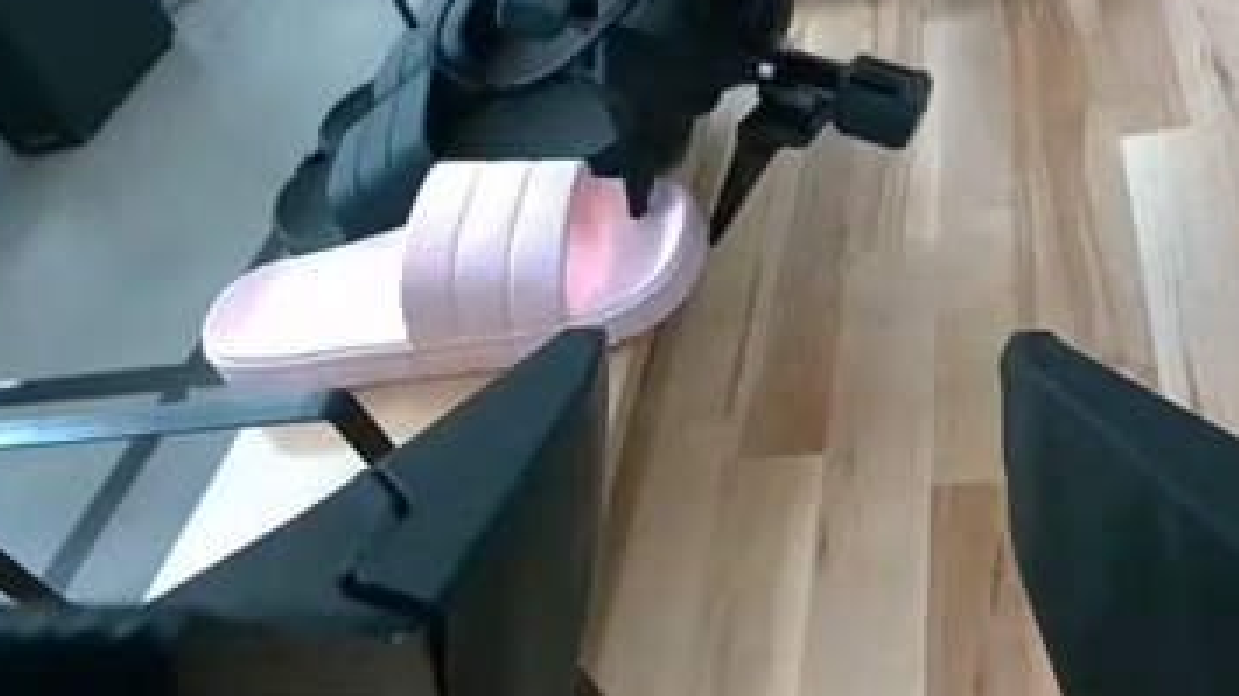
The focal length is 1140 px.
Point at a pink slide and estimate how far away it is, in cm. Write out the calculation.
Pixel: (519, 257)
Edges: (440, 167), (465, 372)
Span in the image = sqrt((465 - 440)^2 + (372 - 167)^2) = 207 px
Physical span: about 9.4 cm
Depth = focal length * physical span / span in the image = 1140 * 9.4 / 207 = 51.8 cm
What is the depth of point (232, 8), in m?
3.841
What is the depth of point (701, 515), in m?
0.470
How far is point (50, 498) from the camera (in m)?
2.105
